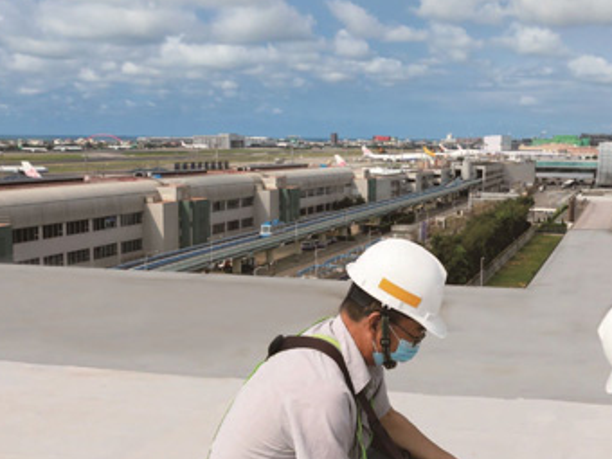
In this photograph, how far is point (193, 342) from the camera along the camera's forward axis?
715 cm

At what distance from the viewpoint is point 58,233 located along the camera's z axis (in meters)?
34.4

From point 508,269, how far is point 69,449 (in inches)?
1689

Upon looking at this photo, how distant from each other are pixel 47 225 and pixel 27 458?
3025 cm

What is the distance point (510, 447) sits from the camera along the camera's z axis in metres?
4.63

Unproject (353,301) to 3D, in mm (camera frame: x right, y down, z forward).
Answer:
(157, 233, 2621)

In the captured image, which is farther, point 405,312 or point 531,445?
point 531,445

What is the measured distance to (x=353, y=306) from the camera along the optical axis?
2623 millimetres

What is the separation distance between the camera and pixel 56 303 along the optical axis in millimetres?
8531

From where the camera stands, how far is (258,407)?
252 centimetres

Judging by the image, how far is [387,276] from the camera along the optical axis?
2573mm

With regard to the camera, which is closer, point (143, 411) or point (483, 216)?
point (143, 411)

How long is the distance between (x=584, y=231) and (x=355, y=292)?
49.2ft

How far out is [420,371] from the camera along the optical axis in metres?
6.21

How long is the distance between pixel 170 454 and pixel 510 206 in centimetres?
6005

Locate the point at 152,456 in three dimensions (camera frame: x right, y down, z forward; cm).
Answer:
(-84, 126, 461)

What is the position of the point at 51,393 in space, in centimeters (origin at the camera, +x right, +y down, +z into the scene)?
(-173, 113, 577)

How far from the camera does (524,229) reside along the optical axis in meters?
59.1

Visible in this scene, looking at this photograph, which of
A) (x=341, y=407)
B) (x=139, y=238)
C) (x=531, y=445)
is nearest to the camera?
(x=341, y=407)

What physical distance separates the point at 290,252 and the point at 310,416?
48.0 meters

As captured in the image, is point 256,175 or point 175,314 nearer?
point 175,314

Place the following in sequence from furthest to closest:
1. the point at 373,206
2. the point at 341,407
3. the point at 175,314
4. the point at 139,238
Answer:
1. the point at 373,206
2. the point at 139,238
3. the point at 175,314
4. the point at 341,407

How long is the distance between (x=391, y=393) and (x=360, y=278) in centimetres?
328
